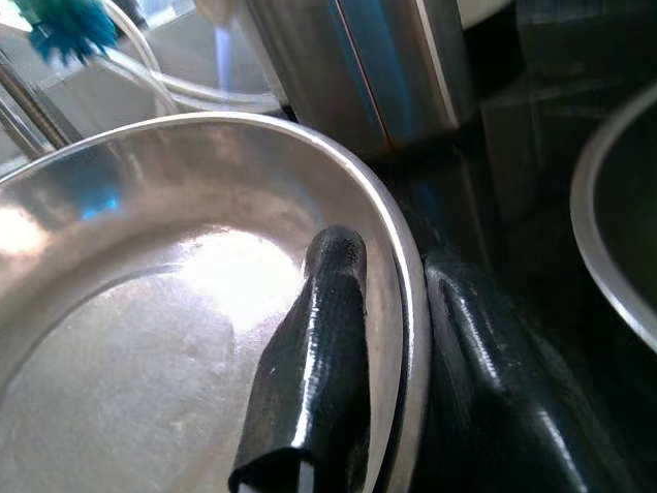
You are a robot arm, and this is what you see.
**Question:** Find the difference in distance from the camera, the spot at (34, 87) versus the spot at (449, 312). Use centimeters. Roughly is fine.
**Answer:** 24

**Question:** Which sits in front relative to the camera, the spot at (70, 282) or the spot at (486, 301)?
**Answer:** spot at (486, 301)

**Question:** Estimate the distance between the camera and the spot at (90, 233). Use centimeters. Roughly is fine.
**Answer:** 18

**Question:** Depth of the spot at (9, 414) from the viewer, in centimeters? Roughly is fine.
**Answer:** 14

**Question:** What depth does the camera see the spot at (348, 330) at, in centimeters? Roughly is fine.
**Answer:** 7

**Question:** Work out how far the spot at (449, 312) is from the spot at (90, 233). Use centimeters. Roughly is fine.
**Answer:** 17

